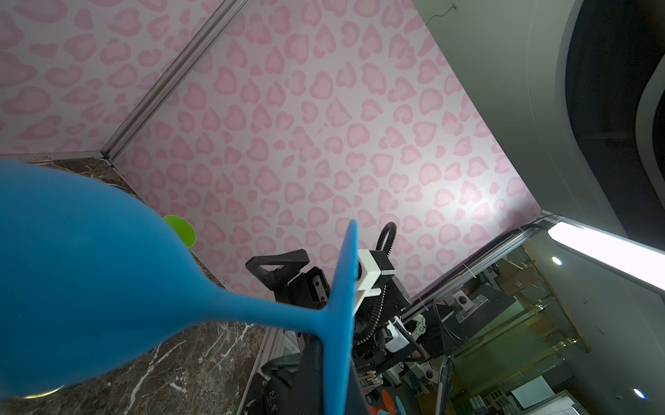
Along the viewing direction, how far away is point (330,375)? Measure in m. Just the number.
0.069
Which has the larger depth value, point (462,102) or point (422,309)?
point (422,309)
Tell me which of point (370,55) and point (548,23) is more distant from the lens.
point (548,23)
How far does the camera sit from point (444,232)? Measure in m. Just the number.
0.781
